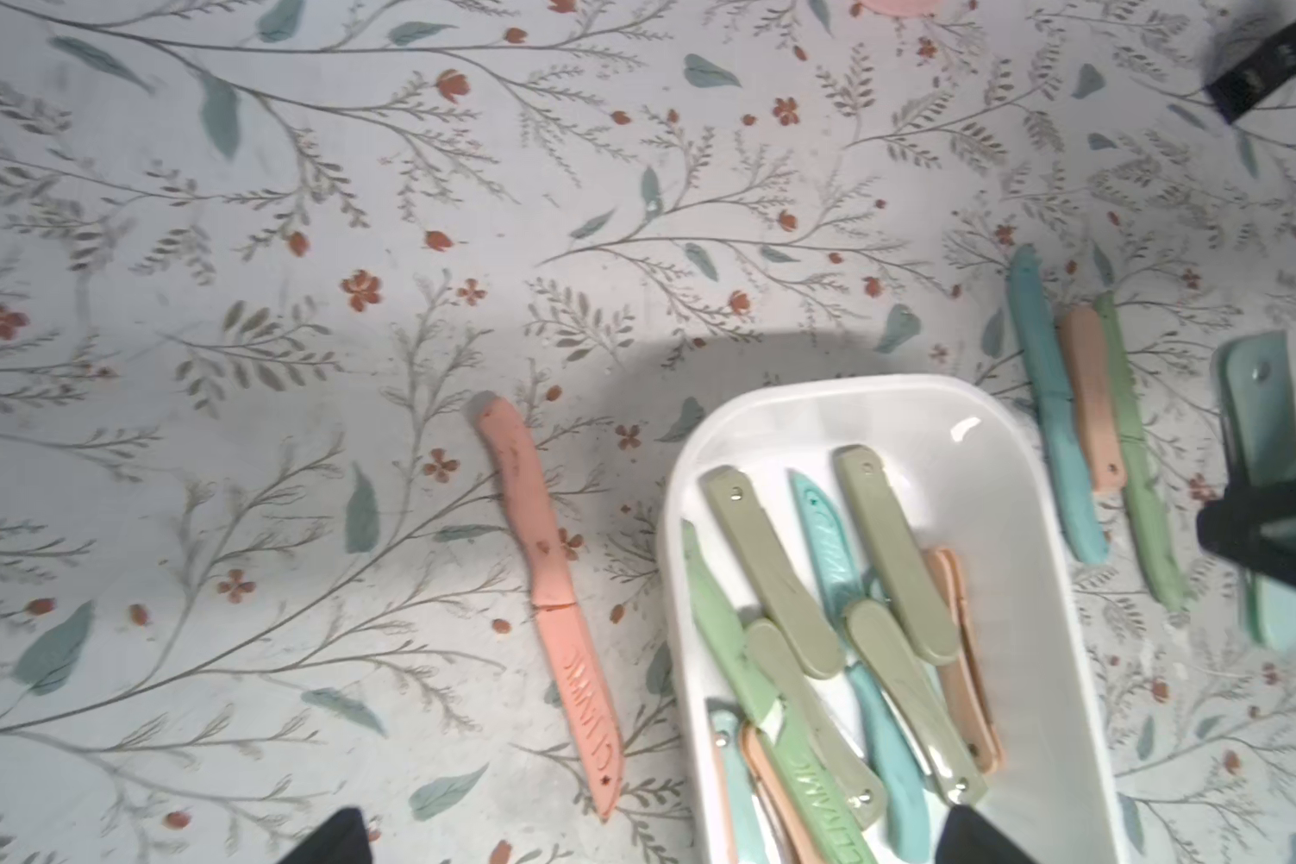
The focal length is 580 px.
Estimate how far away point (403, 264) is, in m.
0.26
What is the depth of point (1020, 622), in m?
0.25
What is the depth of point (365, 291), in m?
0.25
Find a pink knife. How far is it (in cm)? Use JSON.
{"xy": [549, 600], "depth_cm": 24.1}
